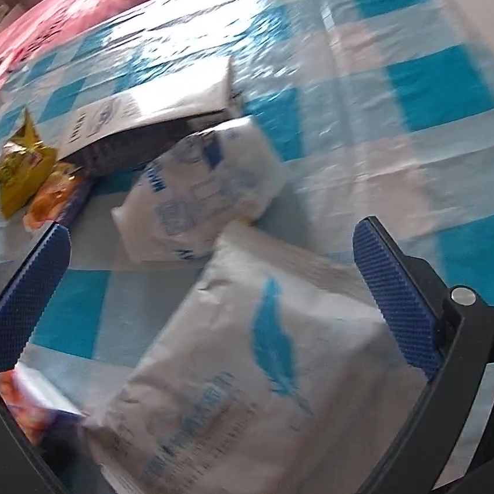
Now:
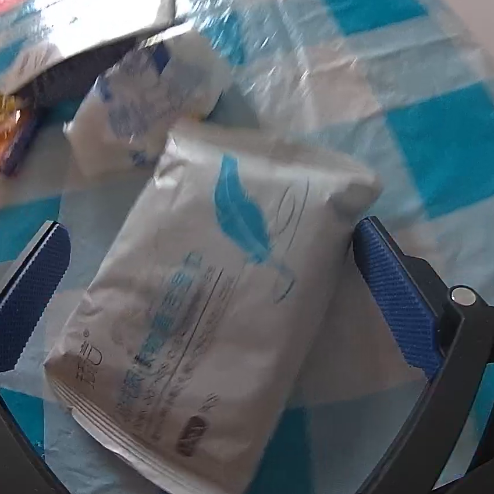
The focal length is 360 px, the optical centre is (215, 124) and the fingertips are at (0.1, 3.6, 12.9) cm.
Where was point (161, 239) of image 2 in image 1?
[198, 355]
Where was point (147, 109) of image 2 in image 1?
[197, 206]
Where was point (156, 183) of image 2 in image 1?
[200, 295]
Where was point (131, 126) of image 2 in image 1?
[180, 221]
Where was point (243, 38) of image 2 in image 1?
[302, 123]
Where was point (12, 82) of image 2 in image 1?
[66, 145]
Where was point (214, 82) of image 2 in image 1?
[267, 186]
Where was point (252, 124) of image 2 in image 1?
[301, 237]
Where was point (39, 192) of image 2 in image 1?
[89, 262]
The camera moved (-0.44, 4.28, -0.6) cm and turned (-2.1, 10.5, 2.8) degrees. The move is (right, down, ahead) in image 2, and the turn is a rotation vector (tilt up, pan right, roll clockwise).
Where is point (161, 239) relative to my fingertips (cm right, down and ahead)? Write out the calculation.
Same point in image 1: (198, 355)
Lens distortion: too large to triangulate
Depth by eye ~ 12.0 cm
Right of the camera ~ -1.9 cm
Down from the camera ~ 4.0 cm
Offset = (right, down, depth) - fingertips = (-1.9, 4.0, 12.0) - (0.1, 3.6, 12.9) = (-2.0, 0.4, -0.9) cm
Between the fingers? yes
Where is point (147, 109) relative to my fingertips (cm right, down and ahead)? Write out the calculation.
Same point in image 1: (197, 206)
Lens distortion: small
Without the rotation = (197, 206) rotated by (2.1, -10.5, -2.8) degrees = (134, 197)
Parallax in y = 197 - 109 = 88 px
Pixels from centre = 197 - 124 = 73 px
Depth = (focal length * move down - pixels from centre * move ahead) / parallax = (360 * 4.28 - 73 * (-0.6)) / 88 = (1540.8 - (-43.8)) / 88 = 1584.6 / 88 = 18.0 cm
Right of the camera = (x - centre x) * depth / focal length = (147 - 215) * 18.0 / 360 = -3.4 cm
Down from the camera = (y - centre y) * depth / focal length = (109 - 124) * 18.0 / 360 = -0.8 cm
Offset = (right, down, depth) - fingertips = (-3.4, -0.8, 18.0) - (0.1, 3.6, 12.9) = (-3.5, -4.4, 5.1) cm
Between the fingers? no
